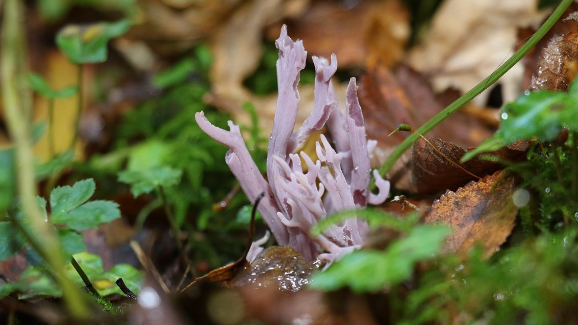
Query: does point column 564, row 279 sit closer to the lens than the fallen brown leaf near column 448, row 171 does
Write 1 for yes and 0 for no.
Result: 1
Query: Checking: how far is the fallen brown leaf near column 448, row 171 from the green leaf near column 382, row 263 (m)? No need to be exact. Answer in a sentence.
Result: The vector from the fallen brown leaf near column 448, row 171 to the green leaf near column 382, row 263 has a length of 0.07 metres.
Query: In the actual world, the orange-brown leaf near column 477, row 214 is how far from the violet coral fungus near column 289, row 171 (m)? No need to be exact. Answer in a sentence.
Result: In the real scene, the orange-brown leaf near column 477, row 214 and the violet coral fungus near column 289, row 171 are separated by 0.05 metres, point to point.
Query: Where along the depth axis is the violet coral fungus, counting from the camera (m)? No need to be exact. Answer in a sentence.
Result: In this image, the depth of the violet coral fungus is roughly 0.20 metres.
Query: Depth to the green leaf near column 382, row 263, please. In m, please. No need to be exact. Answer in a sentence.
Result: Along the camera's viewing axis, the green leaf near column 382, row 263 is 0.15 metres out.
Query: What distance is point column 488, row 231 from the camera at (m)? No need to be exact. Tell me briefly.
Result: The depth of point column 488, row 231 is 0.19 metres.
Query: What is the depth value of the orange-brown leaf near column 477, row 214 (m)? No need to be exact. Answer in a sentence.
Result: Along the camera's viewing axis, the orange-brown leaf near column 477, row 214 is 0.20 metres out.
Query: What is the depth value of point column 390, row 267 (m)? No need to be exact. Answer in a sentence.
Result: Seen from the camera, point column 390, row 267 lies at a depth of 0.15 metres.
